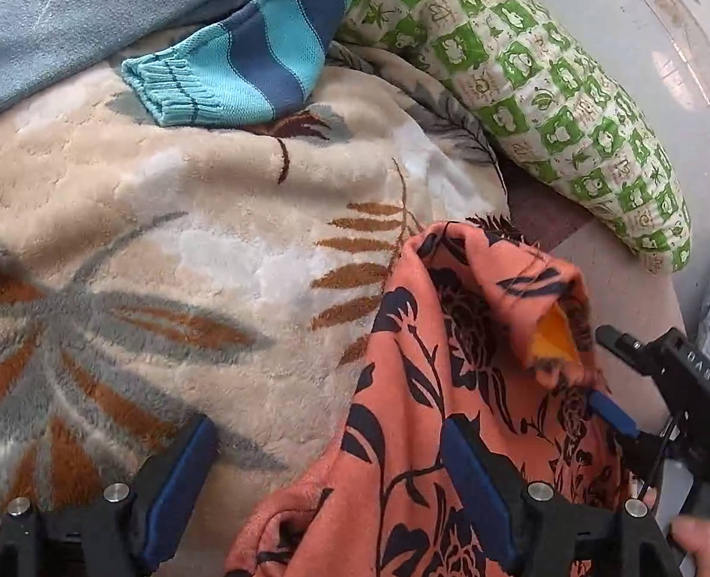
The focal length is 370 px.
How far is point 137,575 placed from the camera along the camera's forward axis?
0.042 m

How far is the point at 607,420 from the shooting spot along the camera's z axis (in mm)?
234

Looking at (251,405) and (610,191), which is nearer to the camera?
(251,405)

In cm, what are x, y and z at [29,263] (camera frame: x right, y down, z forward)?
(-10.8, -1.2, 8.6)

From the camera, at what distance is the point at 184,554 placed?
0.269 feet

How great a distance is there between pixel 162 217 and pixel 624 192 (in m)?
0.415

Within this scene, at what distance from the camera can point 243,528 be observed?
96mm

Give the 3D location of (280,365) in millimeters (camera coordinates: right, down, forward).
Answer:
(-29, 30, 139)

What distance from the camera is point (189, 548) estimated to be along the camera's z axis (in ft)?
0.276

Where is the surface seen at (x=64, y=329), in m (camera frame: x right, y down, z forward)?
(-0.092, 0.011, 0.088)

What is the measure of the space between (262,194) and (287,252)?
0.107 ft

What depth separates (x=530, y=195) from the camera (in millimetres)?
410

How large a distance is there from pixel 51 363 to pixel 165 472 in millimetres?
52

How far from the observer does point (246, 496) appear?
4.18 inches

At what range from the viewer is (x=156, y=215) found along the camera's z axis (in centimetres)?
12.7

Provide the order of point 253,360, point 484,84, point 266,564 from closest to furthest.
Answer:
point 266,564, point 253,360, point 484,84

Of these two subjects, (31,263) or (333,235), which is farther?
(333,235)

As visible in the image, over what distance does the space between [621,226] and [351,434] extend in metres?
0.407

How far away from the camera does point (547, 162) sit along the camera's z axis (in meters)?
0.317

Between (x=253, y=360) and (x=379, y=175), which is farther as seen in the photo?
(x=379, y=175)

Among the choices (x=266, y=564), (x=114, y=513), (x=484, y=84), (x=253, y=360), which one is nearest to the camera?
(x=114, y=513)

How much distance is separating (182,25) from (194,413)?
242 millimetres

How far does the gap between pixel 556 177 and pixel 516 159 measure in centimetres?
4.8
